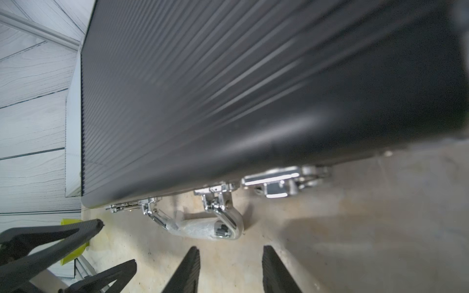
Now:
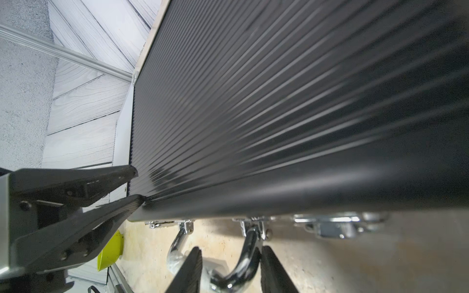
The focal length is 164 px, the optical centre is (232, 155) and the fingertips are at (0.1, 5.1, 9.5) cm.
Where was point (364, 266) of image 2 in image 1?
[313, 226]
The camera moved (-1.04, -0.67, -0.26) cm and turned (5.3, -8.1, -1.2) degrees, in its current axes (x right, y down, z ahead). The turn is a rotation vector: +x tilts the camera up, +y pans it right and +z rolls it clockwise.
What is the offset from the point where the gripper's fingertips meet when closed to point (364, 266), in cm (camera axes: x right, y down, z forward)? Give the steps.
In image 1: (313, 226)
Lens distortion: small, but non-square pixels can throw off triangulation
Estimated depth ≈ 8.2 cm
Right of the camera ≈ 6.7 cm
Down from the camera ≈ 5.2 cm
Offset = (right, down, depth) − fingertips = (6.7, 5.2, 8.2) − (0.1, 5.1, 9.5) = (6.6, 0.1, -1.3) cm
Would the fingertips close on that exact spot? no
